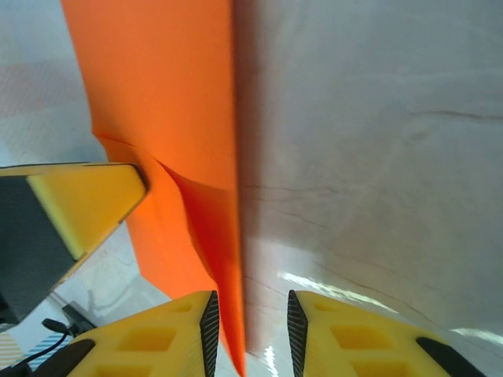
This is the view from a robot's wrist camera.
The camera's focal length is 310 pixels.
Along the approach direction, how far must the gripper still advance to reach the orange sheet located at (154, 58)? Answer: 41 millimetres
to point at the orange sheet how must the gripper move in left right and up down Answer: left by 32 millimetres, up by 67 millimetres
